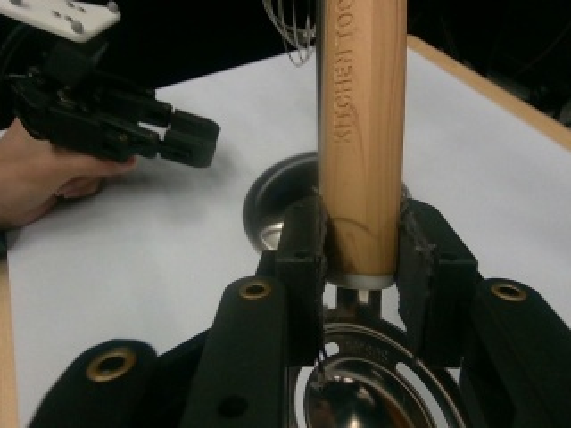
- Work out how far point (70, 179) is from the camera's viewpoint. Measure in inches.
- 12.4 inches
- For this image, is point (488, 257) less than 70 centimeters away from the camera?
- yes
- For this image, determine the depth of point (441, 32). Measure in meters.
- 1.374 meters
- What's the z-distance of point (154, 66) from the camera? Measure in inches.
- 50.3 inches
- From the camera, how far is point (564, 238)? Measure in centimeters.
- 29.8 centimeters
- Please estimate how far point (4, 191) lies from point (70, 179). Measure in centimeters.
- 4.6 centimeters
